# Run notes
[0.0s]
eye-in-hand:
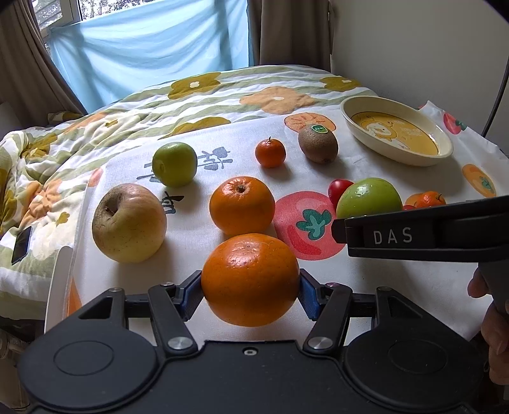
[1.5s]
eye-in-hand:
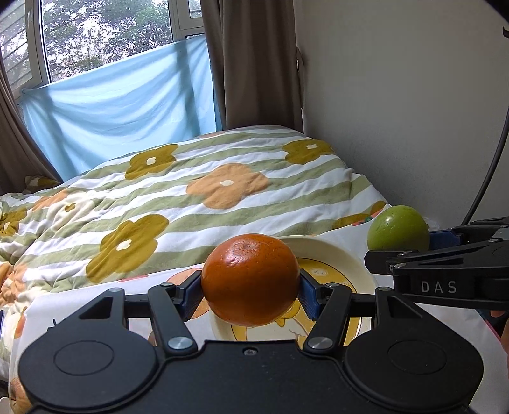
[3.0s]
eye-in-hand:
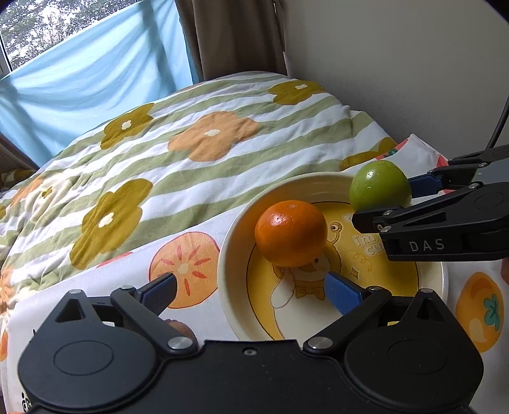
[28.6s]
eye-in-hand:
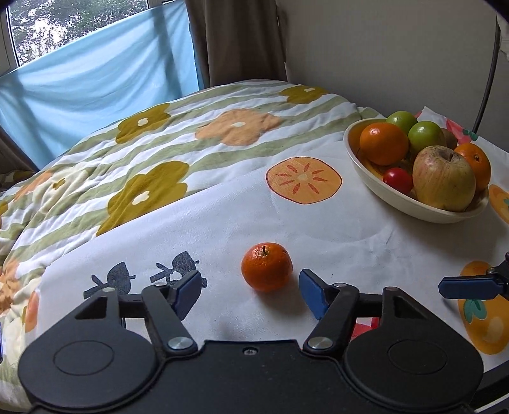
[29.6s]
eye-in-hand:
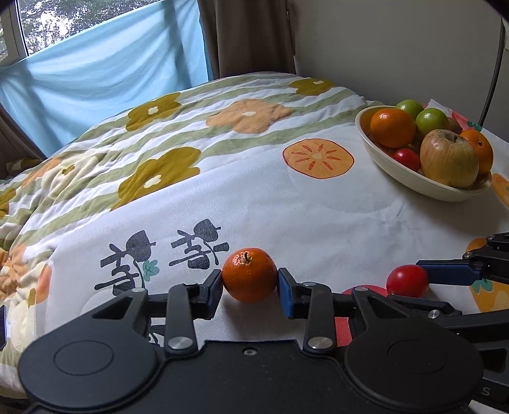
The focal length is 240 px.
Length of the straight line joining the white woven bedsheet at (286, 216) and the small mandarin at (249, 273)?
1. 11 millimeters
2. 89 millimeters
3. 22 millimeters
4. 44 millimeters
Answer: 2. 89 millimeters
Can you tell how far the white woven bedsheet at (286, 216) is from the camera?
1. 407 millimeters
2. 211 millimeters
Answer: 2. 211 millimeters
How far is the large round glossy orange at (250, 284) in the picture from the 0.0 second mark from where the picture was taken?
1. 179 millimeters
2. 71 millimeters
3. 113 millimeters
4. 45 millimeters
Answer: 3. 113 millimeters
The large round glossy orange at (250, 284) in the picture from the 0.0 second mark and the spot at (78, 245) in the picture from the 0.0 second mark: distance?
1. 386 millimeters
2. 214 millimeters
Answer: 2. 214 millimeters
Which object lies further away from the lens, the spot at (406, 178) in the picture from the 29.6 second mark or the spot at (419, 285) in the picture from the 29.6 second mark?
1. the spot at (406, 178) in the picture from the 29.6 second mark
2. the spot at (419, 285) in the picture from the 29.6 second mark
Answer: 1. the spot at (406, 178) in the picture from the 29.6 second mark
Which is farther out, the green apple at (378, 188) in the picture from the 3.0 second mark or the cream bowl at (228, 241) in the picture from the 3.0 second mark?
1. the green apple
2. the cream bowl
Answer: 2. the cream bowl
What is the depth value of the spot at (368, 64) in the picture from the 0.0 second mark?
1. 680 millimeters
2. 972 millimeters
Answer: 2. 972 millimeters
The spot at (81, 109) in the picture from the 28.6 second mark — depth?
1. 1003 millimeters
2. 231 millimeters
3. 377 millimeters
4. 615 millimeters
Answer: 1. 1003 millimeters
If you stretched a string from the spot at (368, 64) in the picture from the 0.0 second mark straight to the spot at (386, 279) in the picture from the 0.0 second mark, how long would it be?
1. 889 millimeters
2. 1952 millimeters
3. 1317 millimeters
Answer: 3. 1317 millimeters
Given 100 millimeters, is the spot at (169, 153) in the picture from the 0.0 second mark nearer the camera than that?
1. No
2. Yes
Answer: 1. No
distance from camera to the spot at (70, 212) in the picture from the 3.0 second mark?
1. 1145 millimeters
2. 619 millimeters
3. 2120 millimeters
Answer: 2. 619 millimeters
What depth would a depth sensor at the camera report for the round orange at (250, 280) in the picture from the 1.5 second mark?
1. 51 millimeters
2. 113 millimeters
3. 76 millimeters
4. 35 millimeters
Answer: 2. 113 millimeters
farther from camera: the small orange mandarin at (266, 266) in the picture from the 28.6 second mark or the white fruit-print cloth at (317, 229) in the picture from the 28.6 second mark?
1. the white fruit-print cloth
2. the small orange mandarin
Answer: 1. the white fruit-print cloth
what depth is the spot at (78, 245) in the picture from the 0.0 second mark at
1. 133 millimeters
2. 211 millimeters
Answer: 2. 211 millimeters
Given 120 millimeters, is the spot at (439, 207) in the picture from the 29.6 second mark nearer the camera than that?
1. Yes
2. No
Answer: 2. No
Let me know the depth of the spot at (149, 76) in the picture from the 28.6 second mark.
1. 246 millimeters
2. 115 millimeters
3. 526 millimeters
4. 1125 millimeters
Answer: 4. 1125 millimeters
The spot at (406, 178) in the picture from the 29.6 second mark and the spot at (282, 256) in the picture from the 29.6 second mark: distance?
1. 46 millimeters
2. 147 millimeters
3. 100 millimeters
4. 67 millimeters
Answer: 2. 147 millimeters
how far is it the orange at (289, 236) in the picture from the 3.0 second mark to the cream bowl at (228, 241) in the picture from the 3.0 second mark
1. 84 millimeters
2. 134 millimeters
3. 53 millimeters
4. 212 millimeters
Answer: 3. 53 millimeters
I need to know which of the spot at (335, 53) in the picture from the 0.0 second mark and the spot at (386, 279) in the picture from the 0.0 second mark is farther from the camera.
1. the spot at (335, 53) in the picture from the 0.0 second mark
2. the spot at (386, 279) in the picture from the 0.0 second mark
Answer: 1. the spot at (335, 53) in the picture from the 0.0 second mark
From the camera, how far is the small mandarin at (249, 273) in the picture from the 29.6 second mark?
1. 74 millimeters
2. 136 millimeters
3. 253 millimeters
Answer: 2. 136 millimeters
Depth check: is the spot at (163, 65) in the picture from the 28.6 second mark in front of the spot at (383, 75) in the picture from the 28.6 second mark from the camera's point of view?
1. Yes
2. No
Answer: 2. No
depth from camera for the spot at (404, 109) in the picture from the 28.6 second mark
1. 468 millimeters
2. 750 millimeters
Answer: 2. 750 millimeters
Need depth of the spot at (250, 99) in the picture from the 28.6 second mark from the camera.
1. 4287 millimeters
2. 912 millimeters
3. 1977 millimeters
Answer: 2. 912 millimeters
